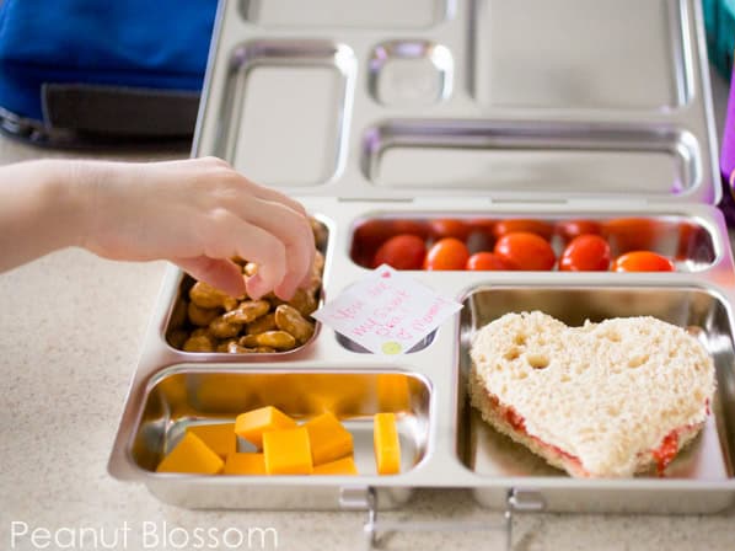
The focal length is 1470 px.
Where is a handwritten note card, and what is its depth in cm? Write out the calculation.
Pixel: (386, 311)
Edges: (312, 315), (461, 306)
Apparent span = √((461 - 312)² + (315 - 306)²) = 149 px
Physical span ≈ 6.5 cm
Depth = focal length × physical span / apparent span = 1470 × 6.5 / 149 = 64.1 cm
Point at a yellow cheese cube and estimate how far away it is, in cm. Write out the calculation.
Pixel: (191, 458)
Edges: (164, 458), (220, 458)
Apparent span = 220 - 164 = 56 px
Physical span ≈ 2.3 cm
Depth = focal length × physical span / apparent span = 1470 × 2.3 / 56 = 60.4 cm
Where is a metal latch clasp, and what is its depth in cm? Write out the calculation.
Pixel: (444, 527)
Edges: (345, 507), (542, 507)
Apparent span = 542 - 345 = 197 px
Physical span ≈ 7.5 cm
Depth = focal length × physical span / apparent span = 1470 × 7.5 / 197 = 56.0 cm
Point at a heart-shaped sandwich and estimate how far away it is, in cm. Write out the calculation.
Pixel: (593, 390)
Edges: (472, 373), (708, 405)
Apparent span = √((708 - 472)² + (405 - 373)²) = 238 px
Physical span ≈ 9.6 cm
Depth = focal length × physical span / apparent span = 1470 × 9.6 / 238 = 59.3 cm
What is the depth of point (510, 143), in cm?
74.8
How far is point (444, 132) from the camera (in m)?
0.754
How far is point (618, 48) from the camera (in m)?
0.776
